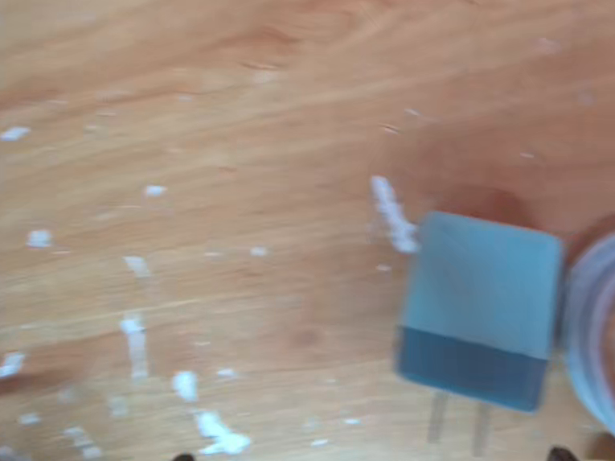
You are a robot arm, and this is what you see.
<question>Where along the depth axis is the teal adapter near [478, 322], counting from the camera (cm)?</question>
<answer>15</answer>
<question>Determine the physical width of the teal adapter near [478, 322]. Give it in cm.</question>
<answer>4</answer>
